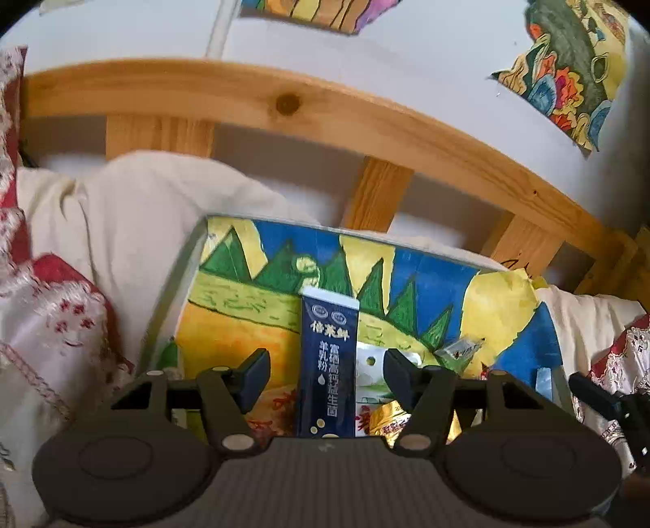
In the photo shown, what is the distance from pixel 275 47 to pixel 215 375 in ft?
0.990

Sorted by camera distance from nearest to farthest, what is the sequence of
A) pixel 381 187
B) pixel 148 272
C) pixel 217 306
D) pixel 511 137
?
pixel 148 272 < pixel 217 306 < pixel 381 187 < pixel 511 137

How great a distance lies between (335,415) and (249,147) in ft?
0.762

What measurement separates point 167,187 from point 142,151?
0.171ft

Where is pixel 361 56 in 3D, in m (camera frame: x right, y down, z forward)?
(0.035, -0.233, 0.245)

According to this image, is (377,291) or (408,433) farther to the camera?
(377,291)

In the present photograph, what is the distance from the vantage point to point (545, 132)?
0.292 metres

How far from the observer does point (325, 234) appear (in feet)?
0.857

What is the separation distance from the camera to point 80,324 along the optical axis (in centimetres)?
13.5

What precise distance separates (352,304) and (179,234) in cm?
14.8

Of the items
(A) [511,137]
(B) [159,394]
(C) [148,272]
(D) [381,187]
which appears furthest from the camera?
(A) [511,137]

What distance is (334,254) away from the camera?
10.43 inches

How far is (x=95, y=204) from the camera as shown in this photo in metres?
0.177

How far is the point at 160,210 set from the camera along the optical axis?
0.211 meters

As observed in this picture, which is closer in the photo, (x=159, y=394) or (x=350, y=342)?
(x=159, y=394)

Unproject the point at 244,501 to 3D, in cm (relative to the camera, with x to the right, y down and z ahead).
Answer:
(-1.5, 3.9, 4.2)

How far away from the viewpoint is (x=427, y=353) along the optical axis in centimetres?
24.3

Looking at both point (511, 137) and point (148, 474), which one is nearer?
point (148, 474)

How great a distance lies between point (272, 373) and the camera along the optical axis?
0.202m

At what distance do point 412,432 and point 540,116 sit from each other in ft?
1.395

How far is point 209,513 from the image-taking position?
0.125 ft

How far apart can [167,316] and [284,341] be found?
0.290 feet

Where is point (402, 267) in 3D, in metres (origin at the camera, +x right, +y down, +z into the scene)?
(0.070, -0.015, 0.277)
